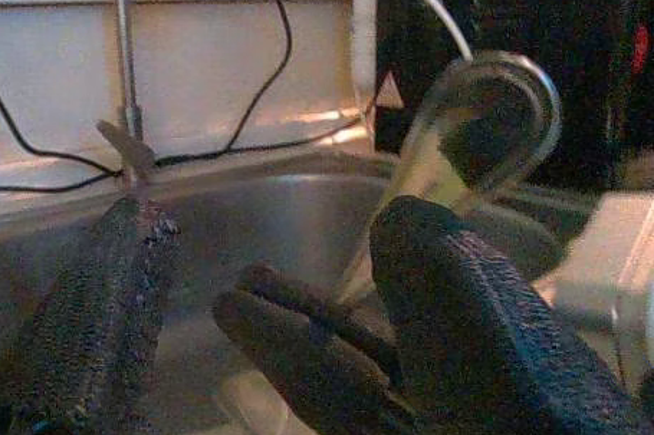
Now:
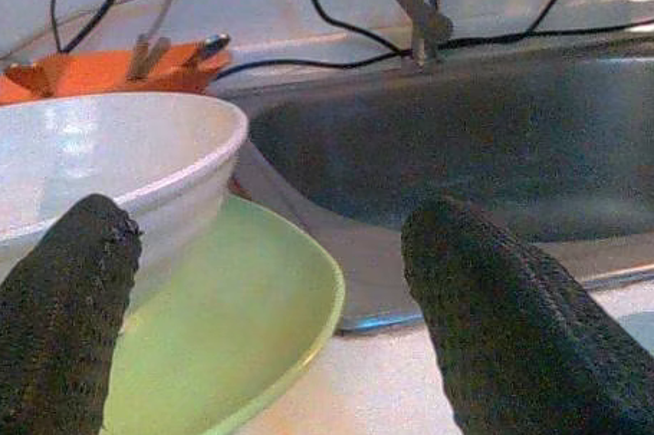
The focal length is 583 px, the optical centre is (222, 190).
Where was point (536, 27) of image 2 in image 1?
[232, 145]
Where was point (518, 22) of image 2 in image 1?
[216, 140]
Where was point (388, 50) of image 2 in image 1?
[101, 172]
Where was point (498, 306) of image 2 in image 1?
on the gripper
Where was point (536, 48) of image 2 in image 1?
[232, 165]
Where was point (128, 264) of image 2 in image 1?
on the gripper
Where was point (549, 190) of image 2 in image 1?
hidden
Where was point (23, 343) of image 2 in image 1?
on the gripper
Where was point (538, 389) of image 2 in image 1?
on the gripper
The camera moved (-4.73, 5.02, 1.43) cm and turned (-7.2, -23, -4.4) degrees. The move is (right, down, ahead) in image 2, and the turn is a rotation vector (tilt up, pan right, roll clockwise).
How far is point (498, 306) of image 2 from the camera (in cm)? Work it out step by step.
In image 1: it moves with the camera, so can't triangulate
Estimated depth ≈ 7.4 cm
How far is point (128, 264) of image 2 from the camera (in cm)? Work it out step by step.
In image 1: it moves with the camera, so can't triangulate
Estimated depth ≈ 9.9 cm
